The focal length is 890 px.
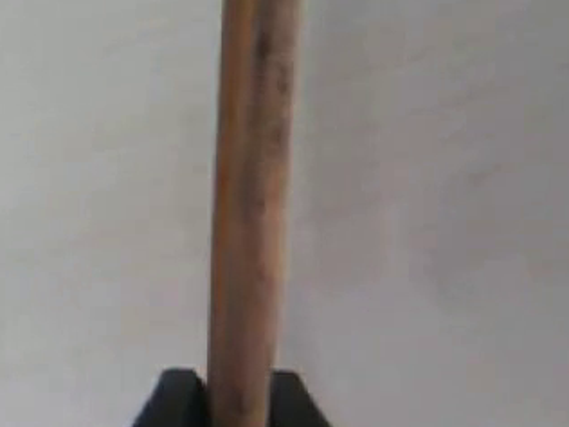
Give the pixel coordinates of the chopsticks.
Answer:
(252,123)

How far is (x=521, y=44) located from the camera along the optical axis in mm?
156

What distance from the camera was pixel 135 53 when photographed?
15.1cm

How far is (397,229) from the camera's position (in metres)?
0.160

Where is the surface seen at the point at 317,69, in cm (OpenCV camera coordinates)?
(0.6, -2.5, 15.4)

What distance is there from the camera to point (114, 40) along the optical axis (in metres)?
0.150

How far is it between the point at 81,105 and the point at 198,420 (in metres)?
0.072

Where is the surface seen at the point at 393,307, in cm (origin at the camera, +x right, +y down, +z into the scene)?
(2.0, 1.7, 16.3)

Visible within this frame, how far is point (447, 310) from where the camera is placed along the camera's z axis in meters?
0.164

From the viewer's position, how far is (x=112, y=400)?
0.163m

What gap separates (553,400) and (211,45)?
90 millimetres

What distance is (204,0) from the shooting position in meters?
0.150

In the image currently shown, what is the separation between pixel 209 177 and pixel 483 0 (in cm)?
5.5

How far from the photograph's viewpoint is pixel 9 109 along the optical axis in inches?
5.95

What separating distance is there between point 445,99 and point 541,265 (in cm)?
3.5
